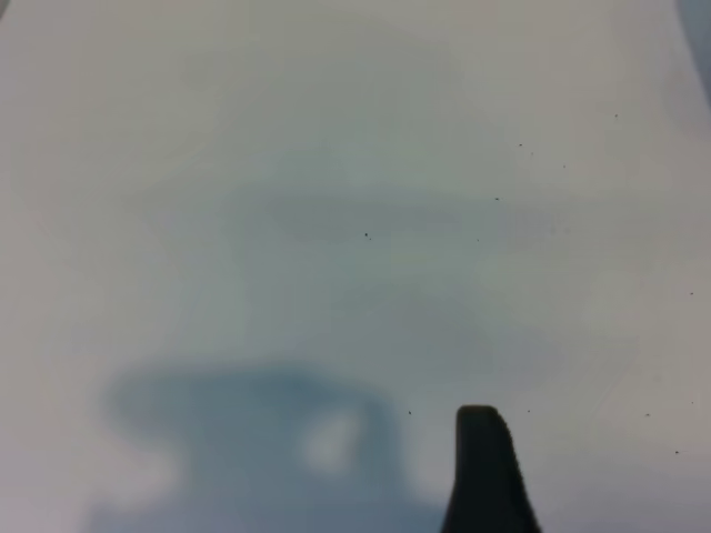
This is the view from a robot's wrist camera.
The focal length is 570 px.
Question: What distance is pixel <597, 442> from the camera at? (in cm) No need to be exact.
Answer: 21 centimetres

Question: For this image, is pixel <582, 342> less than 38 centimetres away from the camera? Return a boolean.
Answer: True

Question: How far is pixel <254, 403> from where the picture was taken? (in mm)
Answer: 204 millimetres

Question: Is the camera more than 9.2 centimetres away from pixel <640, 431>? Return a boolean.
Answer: True

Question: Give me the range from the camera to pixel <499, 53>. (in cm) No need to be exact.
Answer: 26 centimetres

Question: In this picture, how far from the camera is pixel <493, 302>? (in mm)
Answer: 222 millimetres

